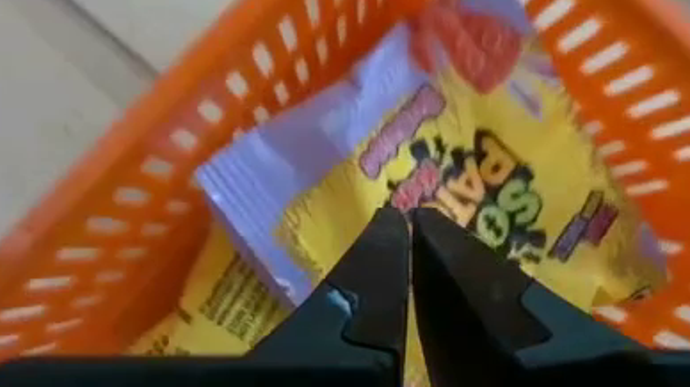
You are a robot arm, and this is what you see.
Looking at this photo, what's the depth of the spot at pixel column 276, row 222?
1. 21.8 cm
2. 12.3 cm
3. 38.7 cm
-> 2
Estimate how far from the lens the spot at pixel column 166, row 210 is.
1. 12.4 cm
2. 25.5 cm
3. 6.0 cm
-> 1
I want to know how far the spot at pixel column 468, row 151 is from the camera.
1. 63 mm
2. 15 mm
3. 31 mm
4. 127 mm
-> 4
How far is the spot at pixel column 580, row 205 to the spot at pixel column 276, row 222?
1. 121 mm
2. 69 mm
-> 2
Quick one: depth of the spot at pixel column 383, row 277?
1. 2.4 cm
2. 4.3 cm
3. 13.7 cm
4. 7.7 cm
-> 4
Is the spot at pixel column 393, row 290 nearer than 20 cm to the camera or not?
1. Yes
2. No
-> 1
